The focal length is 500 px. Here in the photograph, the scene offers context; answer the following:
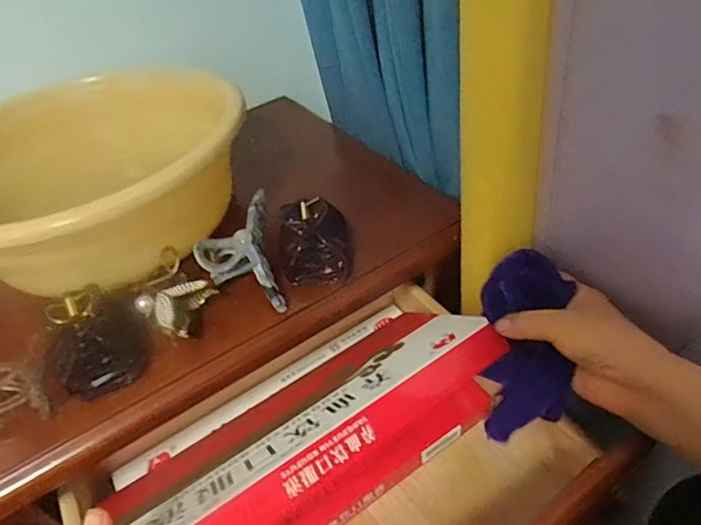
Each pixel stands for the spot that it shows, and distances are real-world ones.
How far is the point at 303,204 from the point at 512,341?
0.210 m

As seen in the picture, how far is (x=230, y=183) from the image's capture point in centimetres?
54.4

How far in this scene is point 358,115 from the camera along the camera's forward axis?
0.598 m

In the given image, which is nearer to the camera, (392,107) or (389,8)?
(389,8)

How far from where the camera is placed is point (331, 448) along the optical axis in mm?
341

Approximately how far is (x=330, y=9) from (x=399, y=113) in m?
0.130

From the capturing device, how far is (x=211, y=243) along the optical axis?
446mm

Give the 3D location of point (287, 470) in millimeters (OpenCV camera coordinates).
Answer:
(-41, 136, 330)

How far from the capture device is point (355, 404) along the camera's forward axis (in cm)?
37.2

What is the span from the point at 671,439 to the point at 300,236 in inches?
11.89

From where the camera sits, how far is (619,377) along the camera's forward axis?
1.076 ft

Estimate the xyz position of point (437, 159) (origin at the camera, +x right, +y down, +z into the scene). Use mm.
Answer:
(89, -105, 508)

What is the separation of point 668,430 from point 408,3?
37.3 centimetres

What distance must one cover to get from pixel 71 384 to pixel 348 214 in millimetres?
329

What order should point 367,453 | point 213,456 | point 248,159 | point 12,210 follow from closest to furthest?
point 367,453, point 213,456, point 12,210, point 248,159

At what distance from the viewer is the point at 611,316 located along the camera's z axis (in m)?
0.353

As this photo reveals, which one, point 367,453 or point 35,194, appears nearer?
point 367,453

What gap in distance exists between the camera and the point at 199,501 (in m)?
0.333

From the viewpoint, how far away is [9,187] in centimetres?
53.3

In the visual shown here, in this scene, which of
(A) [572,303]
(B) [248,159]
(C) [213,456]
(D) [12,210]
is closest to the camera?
(A) [572,303]

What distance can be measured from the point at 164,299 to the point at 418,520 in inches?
11.23

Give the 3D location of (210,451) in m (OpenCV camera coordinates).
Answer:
(-0.135, 0.183, 0.492)

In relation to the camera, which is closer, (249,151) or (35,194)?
(35,194)
